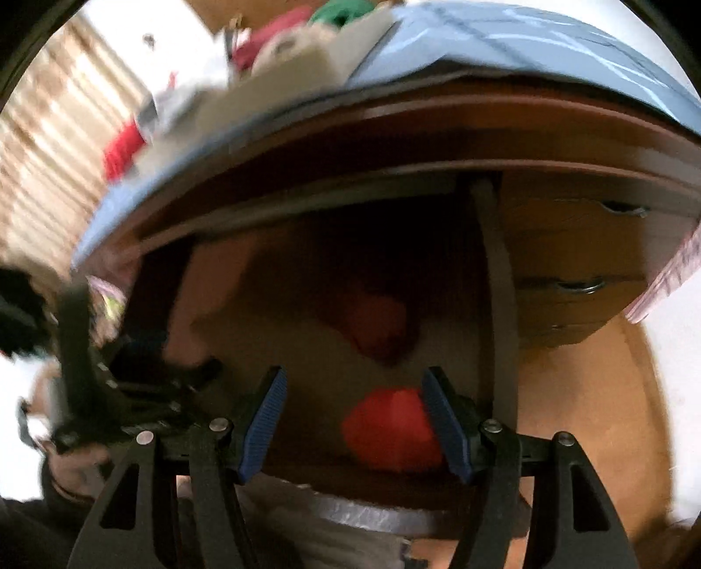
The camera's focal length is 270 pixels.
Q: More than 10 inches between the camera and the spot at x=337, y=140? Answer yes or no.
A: no
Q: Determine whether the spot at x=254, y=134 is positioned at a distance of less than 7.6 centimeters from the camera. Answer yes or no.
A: no
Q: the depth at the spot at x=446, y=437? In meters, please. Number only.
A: 0.079
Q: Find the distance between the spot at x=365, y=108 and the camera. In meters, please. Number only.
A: 0.115
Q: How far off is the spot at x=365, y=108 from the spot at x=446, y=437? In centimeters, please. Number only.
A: 15.3
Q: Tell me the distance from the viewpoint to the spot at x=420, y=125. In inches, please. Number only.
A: 4.4
